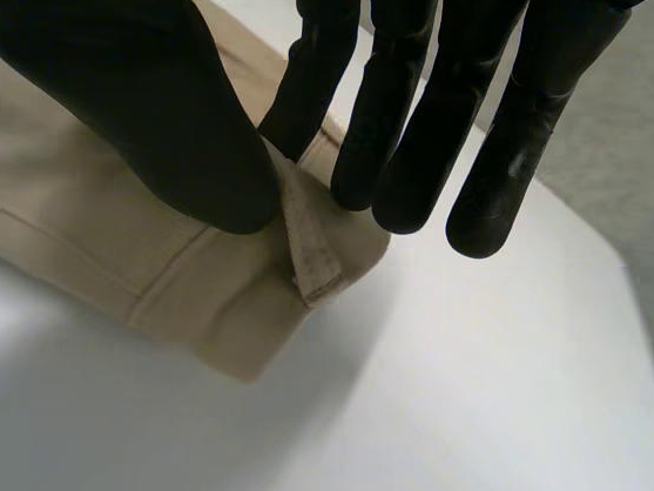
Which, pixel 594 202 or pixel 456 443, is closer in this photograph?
pixel 456 443

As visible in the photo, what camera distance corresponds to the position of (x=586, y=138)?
61.2cm

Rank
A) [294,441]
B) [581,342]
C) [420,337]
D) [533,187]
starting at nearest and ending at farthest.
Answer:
[294,441], [420,337], [581,342], [533,187]

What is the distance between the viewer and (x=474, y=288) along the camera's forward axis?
339 millimetres

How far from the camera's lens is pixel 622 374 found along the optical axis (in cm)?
41.6

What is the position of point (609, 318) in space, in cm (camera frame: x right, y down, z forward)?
(29.3, 7.6, 47.1)

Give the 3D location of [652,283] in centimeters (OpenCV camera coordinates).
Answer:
(47.0, 5.5, 65.4)

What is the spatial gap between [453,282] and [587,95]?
0.43 metres

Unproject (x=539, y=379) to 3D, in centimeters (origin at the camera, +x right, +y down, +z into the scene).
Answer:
(14.9, 9.4, 32.0)

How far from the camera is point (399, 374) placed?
241mm

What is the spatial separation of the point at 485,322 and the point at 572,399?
0.09 meters

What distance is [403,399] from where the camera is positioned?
23.2 cm

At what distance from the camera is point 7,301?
149 millimetres

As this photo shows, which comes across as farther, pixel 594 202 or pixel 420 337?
pixel 594 202

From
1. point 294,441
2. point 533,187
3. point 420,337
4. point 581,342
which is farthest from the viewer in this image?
point 533,187

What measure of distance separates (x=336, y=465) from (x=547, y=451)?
0.547ft

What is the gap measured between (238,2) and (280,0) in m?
0.09

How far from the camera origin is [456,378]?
0.27 meters

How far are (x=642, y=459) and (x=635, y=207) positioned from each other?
1.283 feet

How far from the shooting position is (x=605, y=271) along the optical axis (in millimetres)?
551

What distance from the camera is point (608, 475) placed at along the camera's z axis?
30.9 cm

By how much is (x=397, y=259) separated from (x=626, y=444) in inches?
9.43

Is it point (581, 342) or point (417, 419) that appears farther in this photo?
point (581, 342)
